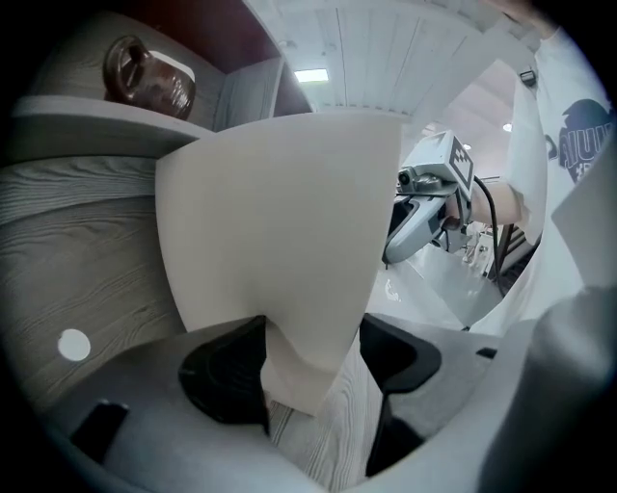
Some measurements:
- the spot at pixel <374, 317> depth from viewpoint: 3.0 inches
- the spot at pixel <423, 201> depth estimate: 5.6 inches
- camera distance difference the spot at pixel <354, 364> vs the spot at pixel <254, 322>: 6.1 inches
- depth to the spot at pixel <409, 198>: 6.8 inches
- camera-to-spot at pixel <399, 257> distance: 5.4 inches
